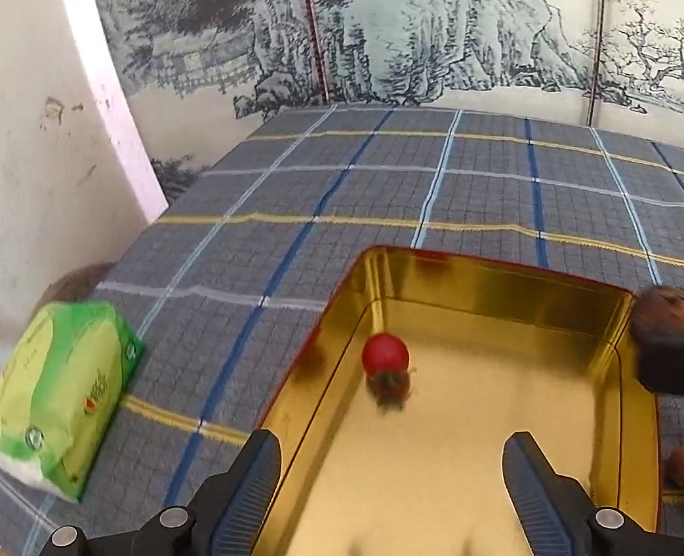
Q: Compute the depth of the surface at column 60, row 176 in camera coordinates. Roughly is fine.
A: 75cm.
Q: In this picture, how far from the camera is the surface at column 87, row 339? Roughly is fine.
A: 23cm.
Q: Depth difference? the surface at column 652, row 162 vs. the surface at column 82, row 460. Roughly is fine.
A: 21cm.
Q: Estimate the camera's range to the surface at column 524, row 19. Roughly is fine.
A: 52cm.
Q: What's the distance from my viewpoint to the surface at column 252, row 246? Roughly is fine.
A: 36cm.
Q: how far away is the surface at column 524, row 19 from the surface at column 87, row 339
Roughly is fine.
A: 73cm.
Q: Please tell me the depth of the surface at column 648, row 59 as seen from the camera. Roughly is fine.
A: 47cm.
